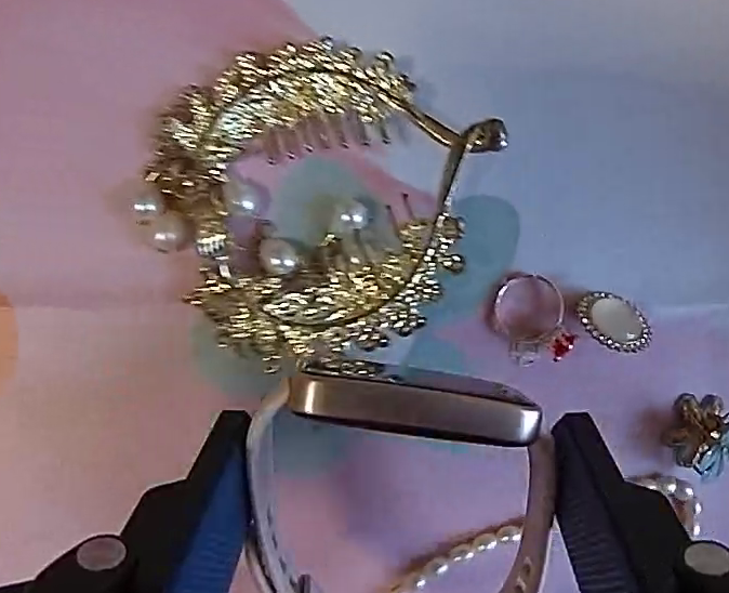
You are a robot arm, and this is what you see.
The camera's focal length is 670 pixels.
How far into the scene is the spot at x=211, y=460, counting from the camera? The depth is 4.0 in.
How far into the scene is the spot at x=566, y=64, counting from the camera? The depth is 6.2 in.
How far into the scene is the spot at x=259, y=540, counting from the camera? The depth is 4.3 in.
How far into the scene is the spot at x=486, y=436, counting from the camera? The depth is 4.2 in.
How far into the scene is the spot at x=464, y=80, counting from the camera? The depth is 6.1 in.
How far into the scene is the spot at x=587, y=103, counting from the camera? The depth is 6.2 in.
